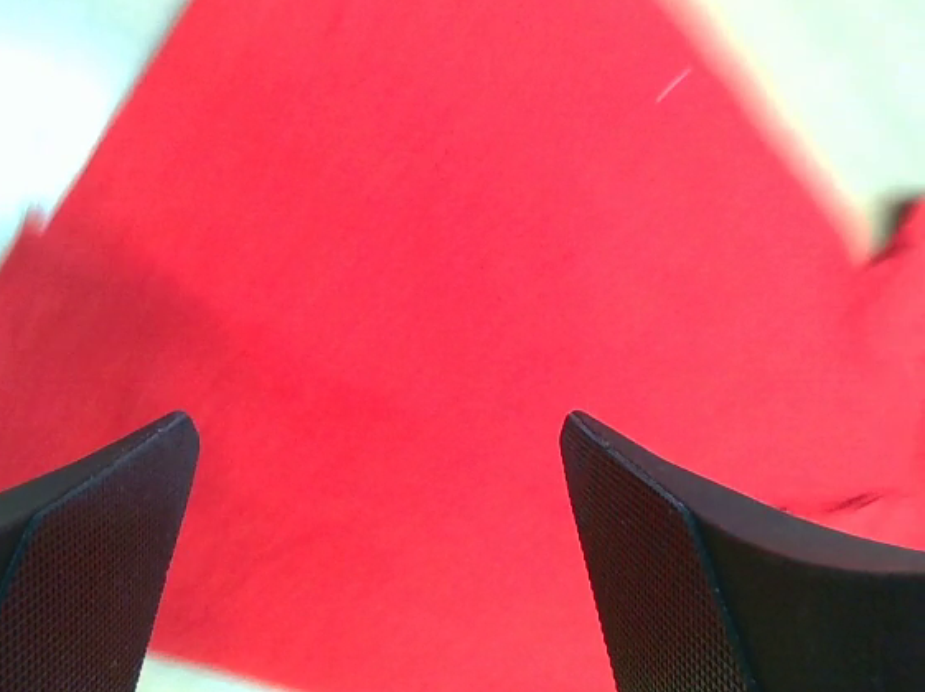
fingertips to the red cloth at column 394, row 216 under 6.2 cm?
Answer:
No
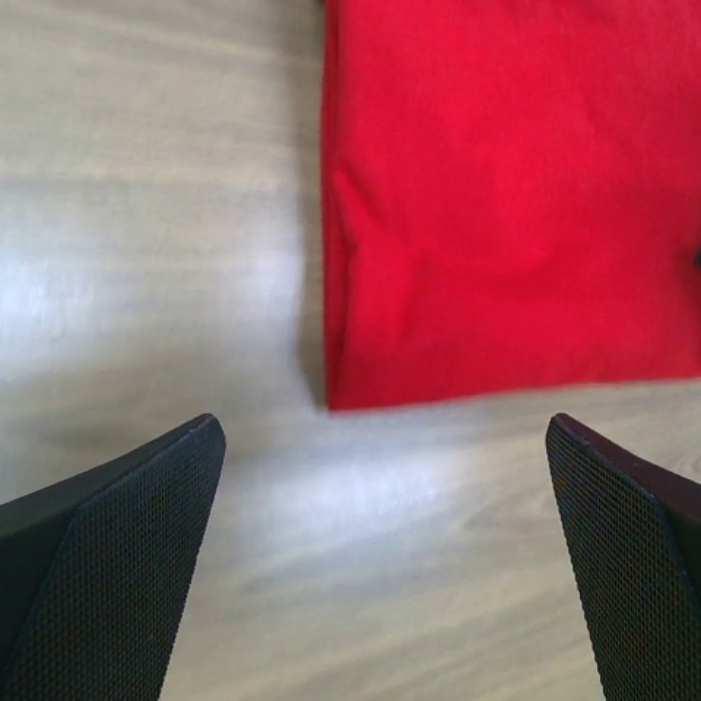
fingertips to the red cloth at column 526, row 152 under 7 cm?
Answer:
No
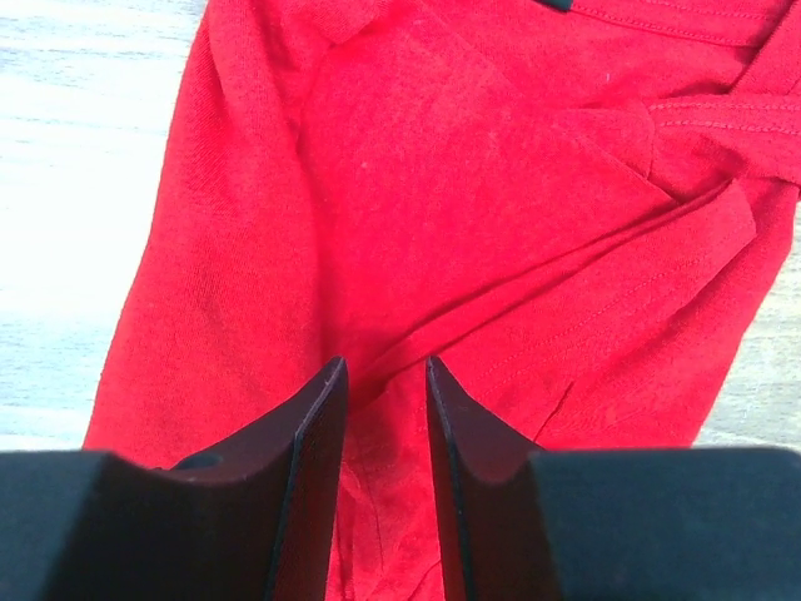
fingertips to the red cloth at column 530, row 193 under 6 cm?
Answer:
No
